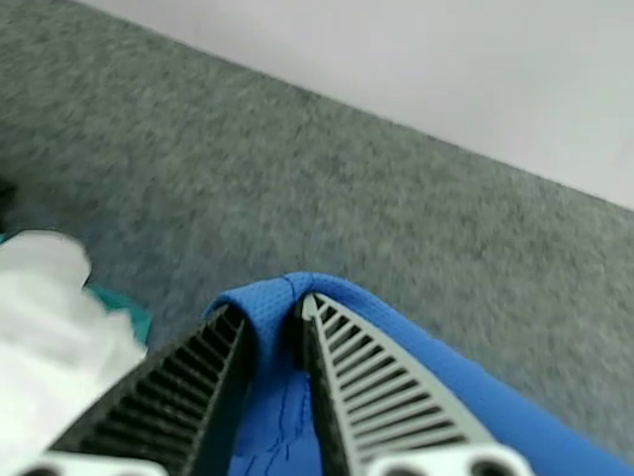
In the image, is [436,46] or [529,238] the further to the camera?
[529,238]

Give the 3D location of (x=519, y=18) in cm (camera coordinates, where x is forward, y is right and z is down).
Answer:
(35.5, 13.1, -14.2)

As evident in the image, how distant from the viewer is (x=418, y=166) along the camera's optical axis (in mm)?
429

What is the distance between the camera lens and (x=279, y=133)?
40.5 cm

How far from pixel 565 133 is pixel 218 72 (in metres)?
0.27

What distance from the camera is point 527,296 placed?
0.41 metres

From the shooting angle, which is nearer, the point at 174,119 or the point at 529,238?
the point at 174,119

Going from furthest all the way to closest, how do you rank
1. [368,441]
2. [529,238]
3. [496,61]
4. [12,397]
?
[529,238], [496,61], [12,397], [368,441]

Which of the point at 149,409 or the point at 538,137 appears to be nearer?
the point at 149,409

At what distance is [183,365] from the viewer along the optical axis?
10.5cm

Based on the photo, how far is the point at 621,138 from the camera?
412mm

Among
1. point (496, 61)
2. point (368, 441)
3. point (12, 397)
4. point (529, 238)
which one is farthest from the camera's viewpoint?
point (529, 238)

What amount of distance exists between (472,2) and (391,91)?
3.54 inches

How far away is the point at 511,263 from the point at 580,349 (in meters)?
0.07

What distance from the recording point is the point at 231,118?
1.308 feet

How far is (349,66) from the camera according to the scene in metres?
0.41

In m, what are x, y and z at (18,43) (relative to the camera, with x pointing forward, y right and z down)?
(0.373, -0.212, -0.138)

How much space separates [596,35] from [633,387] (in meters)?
0.24

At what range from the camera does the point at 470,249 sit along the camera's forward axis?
1.340 ft

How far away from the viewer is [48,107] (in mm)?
359

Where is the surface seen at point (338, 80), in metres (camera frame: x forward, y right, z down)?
(0.424, 0.017, -0.123)

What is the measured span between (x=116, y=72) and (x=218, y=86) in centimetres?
7.4

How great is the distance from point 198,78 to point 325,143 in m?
0.11
